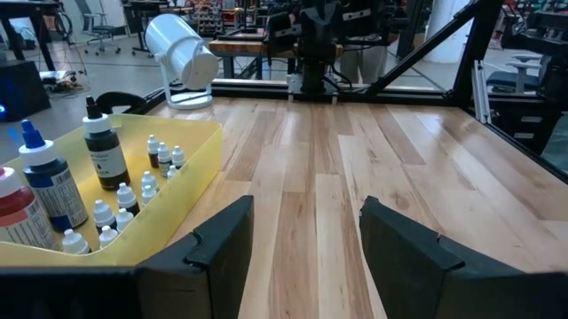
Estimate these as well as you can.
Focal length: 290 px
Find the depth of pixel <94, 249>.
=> 0.288 m
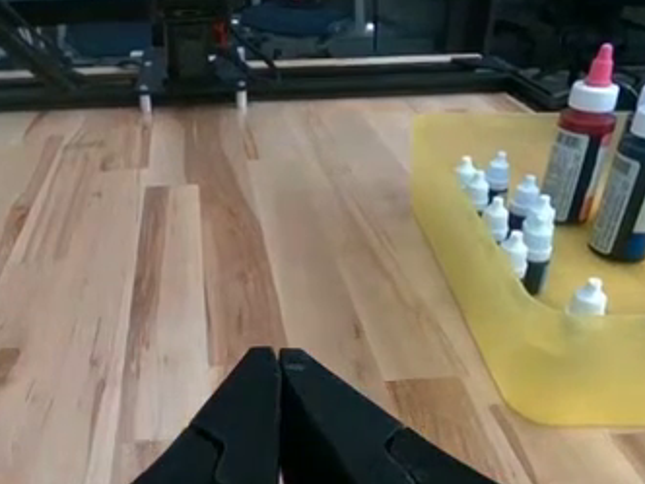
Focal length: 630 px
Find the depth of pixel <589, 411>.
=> 0.305 m
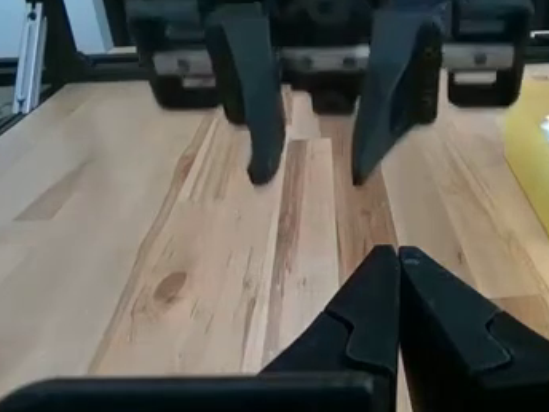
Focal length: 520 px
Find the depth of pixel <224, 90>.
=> 0.242 m
